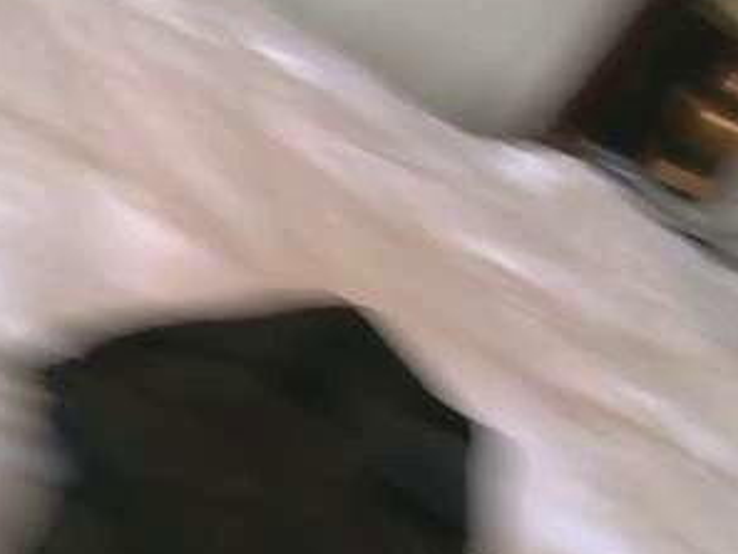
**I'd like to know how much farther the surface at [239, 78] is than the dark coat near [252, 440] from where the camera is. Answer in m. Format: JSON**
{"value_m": 0.713}

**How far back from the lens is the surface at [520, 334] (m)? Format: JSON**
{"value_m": 1.049}

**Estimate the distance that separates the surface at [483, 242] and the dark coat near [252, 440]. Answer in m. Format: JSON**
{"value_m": 0.807}

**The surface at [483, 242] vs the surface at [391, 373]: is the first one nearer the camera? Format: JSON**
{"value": false}

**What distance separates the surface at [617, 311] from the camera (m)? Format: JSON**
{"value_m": 1.373}

